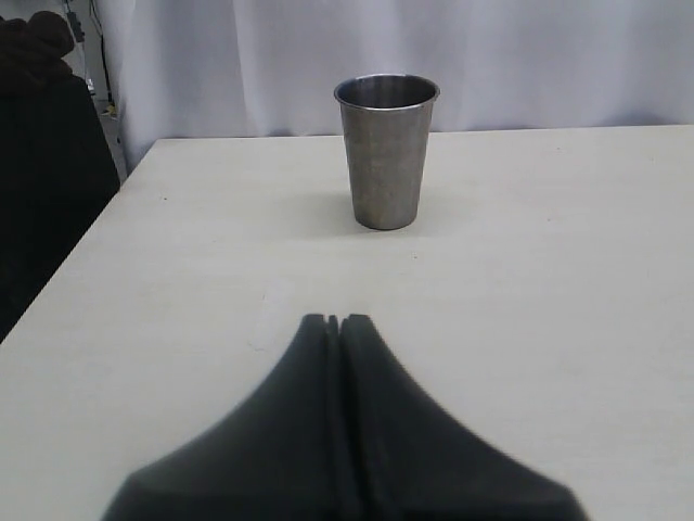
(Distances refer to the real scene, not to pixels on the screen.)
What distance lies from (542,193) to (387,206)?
0.17m

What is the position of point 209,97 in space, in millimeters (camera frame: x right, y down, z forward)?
(-166, -170, 658)

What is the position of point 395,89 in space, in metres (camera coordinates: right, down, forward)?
(0.047, -0.136, 0.498)

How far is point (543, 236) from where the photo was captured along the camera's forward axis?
46.9cm

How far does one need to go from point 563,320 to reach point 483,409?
0.10 metres

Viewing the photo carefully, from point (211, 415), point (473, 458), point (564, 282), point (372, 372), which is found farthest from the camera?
point (564, 282)

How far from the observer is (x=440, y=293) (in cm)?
41.2

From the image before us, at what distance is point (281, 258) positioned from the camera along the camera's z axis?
461 millimetres

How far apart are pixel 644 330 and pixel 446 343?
135mm

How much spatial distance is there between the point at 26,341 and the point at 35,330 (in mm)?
11

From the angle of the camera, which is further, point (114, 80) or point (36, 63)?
point (114, 80)

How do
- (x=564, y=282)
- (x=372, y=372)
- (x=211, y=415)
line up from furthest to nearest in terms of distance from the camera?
(x=564, y=282) → (x=211, y=415) → (x=372, y=372)

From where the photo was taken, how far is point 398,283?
425 mm

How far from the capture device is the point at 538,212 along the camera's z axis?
1.647 ft

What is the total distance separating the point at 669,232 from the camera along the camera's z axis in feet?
1.52

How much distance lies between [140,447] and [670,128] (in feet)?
2.13

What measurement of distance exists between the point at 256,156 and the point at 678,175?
45.2cm

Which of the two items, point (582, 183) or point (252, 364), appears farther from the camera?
point (582, 183)

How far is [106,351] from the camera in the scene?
37.8 cm

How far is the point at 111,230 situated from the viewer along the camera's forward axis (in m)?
0.51

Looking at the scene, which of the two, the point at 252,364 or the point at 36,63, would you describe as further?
the point at 36,63

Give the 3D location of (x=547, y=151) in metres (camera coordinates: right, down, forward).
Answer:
(0.229, -0.096, 0.609)

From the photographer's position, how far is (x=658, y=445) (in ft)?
0.97
